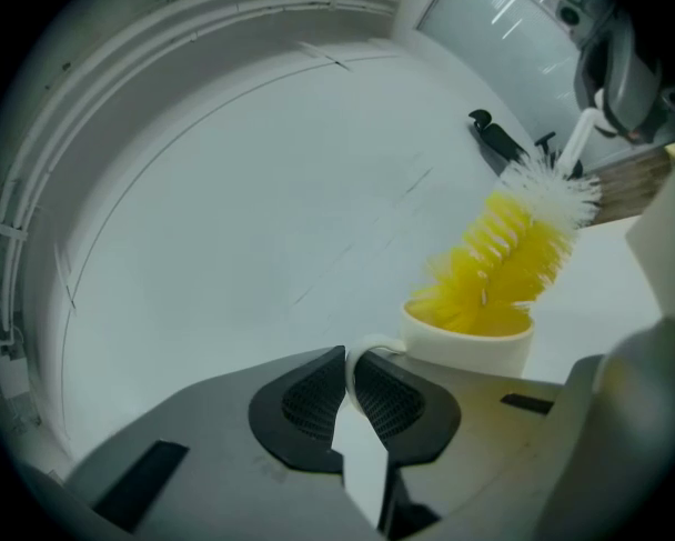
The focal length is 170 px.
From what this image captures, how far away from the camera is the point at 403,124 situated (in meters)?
0.780

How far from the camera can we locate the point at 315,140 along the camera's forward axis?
67.5 cm

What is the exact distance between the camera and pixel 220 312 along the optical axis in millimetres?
571

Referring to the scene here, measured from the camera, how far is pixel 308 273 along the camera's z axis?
64.2cm

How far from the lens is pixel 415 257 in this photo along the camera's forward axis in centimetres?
73.4

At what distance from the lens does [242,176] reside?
608 mm

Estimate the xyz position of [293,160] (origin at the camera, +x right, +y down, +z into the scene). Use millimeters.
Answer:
(-198, -485, 651)

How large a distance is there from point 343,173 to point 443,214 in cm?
57.2

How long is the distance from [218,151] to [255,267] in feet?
1.938

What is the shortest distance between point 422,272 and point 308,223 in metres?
0.563

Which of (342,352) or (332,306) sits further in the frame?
(332,306)

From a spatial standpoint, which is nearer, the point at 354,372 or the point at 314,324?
the point at 354,372

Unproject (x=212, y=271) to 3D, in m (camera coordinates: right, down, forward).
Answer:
(-0.487, 0.006, 0.573)

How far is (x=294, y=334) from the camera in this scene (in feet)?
2.032

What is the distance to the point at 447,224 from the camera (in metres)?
0.786

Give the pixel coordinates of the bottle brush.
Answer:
(504, 261)

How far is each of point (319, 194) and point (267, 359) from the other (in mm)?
699

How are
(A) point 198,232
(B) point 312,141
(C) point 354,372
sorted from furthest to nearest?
(B) point 312,141, (A) point 198,232, (C) point 354,372

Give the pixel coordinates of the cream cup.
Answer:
(471, 342)
